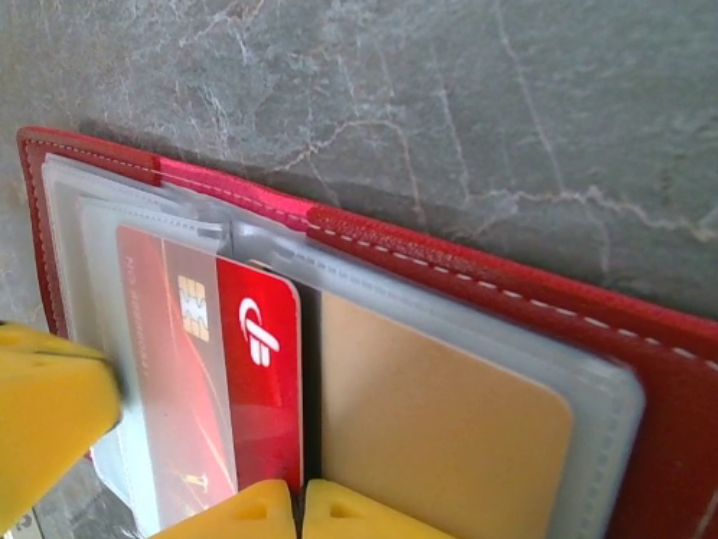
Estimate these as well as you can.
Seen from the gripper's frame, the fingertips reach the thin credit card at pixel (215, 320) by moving 0.6 in to the left, 1.0 in up and 0.7 in forward.
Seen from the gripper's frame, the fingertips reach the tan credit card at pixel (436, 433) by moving 0.7 in to the right, 1.0 in up and 0.5 in back.
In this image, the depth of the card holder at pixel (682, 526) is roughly 2.2 in.
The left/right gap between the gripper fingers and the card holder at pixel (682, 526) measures 1.5 in to the right.
